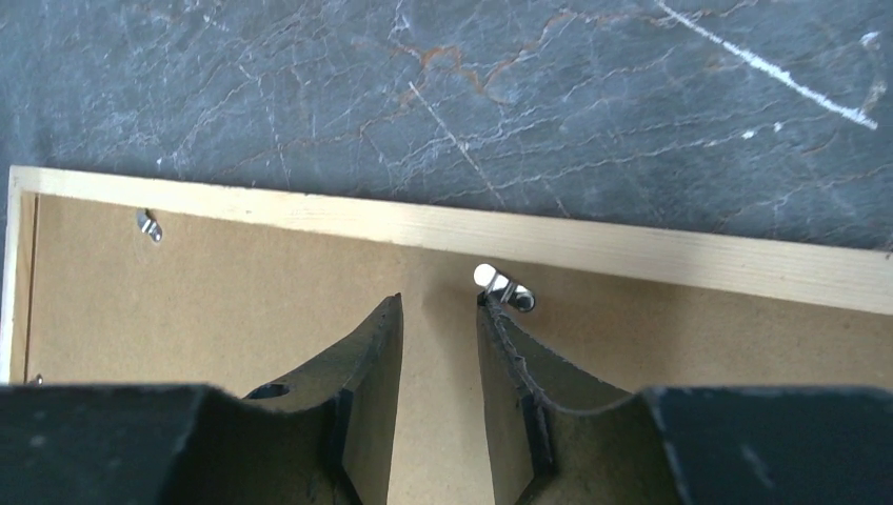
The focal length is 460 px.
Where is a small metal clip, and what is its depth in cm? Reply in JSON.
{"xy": [491, 279], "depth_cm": 15.7}
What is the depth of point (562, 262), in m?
0.148
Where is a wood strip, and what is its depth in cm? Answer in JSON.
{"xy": [798, 273], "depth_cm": 12.1}
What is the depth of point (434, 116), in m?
0.174
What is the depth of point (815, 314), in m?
0.121
